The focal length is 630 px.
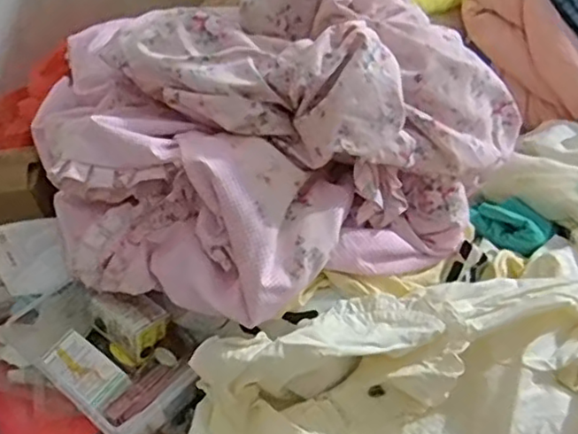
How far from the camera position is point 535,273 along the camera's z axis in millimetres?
710

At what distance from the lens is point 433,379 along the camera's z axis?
2.024 feet

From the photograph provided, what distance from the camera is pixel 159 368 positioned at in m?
0.718

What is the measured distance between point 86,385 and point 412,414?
0.348 metres

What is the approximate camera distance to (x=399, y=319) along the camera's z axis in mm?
635

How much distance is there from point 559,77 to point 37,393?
0.778 m

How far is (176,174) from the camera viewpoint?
24.96 inches

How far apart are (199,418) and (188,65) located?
36.1cm

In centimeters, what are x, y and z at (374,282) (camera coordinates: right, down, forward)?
(9.1, 7.0, 66.3)

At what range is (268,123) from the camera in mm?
635

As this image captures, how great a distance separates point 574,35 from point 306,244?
0.514 m

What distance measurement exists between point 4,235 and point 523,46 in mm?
709

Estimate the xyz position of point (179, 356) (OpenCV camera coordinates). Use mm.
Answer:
(-127, 163, 720)

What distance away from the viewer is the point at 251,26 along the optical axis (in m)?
0.686

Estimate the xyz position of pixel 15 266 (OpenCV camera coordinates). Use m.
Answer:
(-0.306, 0.057, 0.713)

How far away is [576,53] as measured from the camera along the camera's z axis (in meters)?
0.862

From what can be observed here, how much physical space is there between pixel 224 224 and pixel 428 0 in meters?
0.480

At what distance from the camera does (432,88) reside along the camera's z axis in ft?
2.055
